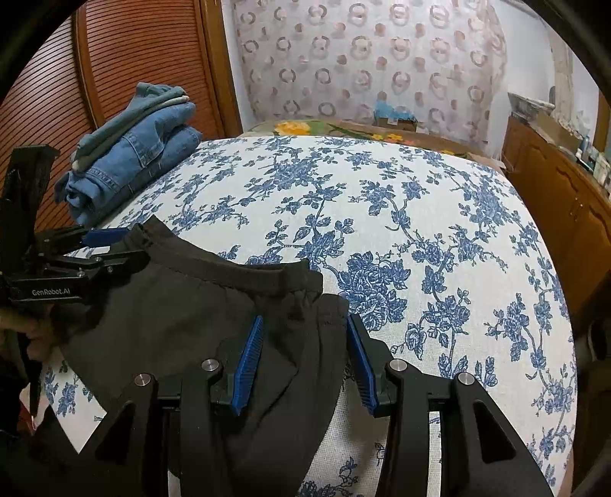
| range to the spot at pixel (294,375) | 0.111 metres |
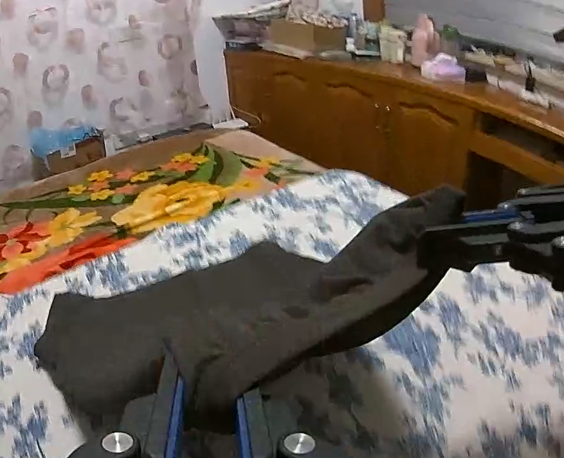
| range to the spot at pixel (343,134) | 1.737 metres |
